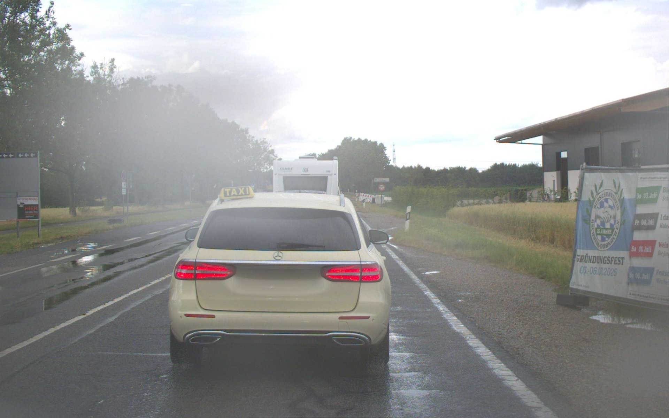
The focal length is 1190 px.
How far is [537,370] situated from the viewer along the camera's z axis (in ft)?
34.0

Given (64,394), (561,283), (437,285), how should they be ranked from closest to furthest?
(64,394) < (437,285) < (561,283)

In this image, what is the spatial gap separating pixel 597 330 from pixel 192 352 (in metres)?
6.69

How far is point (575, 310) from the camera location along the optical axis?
54.6 ft

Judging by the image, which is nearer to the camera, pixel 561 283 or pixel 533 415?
pixel 533 415

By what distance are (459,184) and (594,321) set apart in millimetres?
58932

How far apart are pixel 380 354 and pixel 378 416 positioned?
0.48m

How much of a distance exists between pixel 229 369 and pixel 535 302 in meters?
9.29

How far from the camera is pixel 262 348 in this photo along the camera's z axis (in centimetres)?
893

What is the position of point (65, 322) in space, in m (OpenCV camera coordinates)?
(-3.05, 1.34, 13.68)

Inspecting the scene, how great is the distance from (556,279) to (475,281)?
1.73 metres

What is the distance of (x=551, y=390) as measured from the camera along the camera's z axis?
910 centimetres

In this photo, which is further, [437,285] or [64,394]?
[437,285]

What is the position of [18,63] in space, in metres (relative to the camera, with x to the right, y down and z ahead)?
(-15.73, -7.03, 59.86)

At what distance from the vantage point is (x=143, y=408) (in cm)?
850

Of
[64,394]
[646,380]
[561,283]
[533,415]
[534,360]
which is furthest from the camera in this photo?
[561,283]

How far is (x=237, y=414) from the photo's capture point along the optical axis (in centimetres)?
836

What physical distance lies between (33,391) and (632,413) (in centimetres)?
439

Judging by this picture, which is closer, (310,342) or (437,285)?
(310,342)

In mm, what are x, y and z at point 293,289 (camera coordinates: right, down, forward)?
(-293, 635, 9032)

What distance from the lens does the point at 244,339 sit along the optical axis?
351 inches

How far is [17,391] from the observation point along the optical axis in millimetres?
8980

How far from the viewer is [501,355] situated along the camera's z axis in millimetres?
10966
